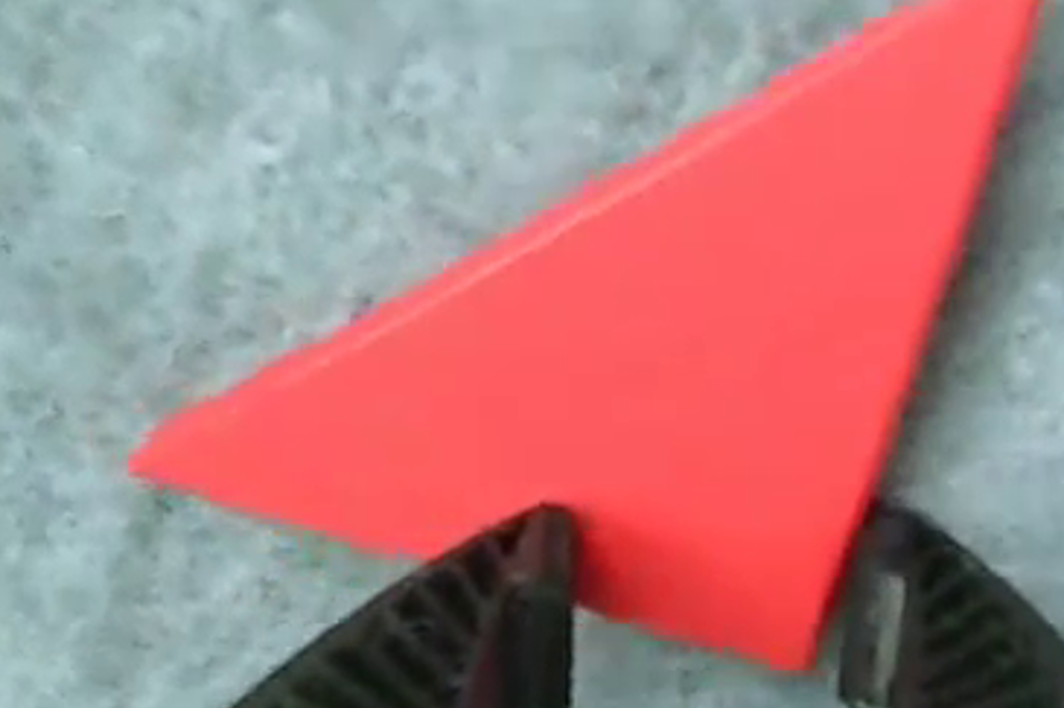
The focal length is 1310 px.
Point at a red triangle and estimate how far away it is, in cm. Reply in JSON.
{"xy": [677, 356], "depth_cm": 11.1}
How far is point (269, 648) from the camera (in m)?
0.136
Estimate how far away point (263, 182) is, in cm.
12.4
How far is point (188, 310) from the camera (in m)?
0.128
